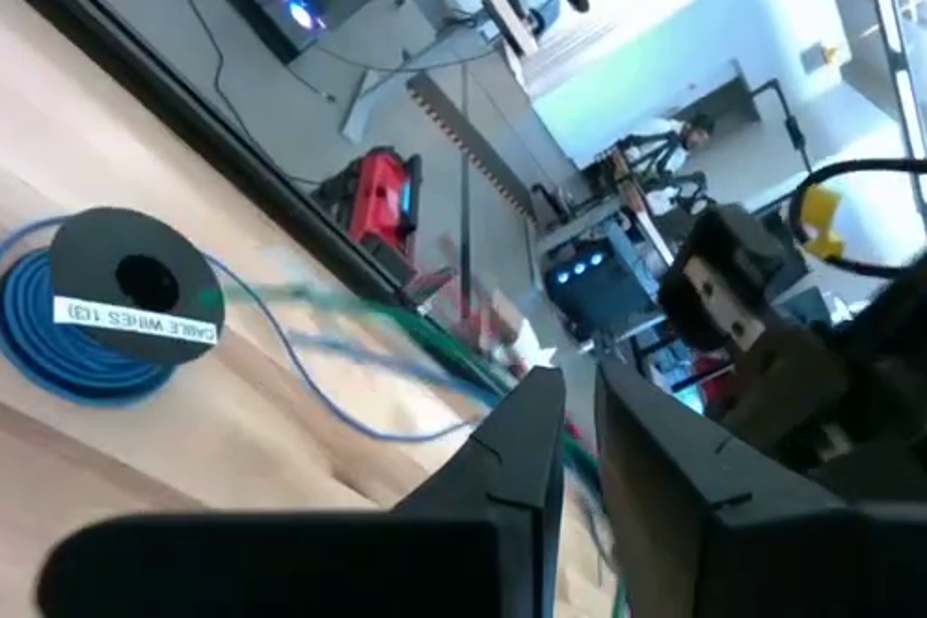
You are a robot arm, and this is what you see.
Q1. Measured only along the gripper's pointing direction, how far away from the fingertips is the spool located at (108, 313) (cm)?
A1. The axial distance from the jaws to the spool located at (108, 313) is 9.8 cm.

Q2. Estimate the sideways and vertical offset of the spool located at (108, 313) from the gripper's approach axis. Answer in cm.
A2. The in-plane displacement from the gripper axis to the spool located at (108, 313) amounts to 16.0 cm left and 2.5 cm down.

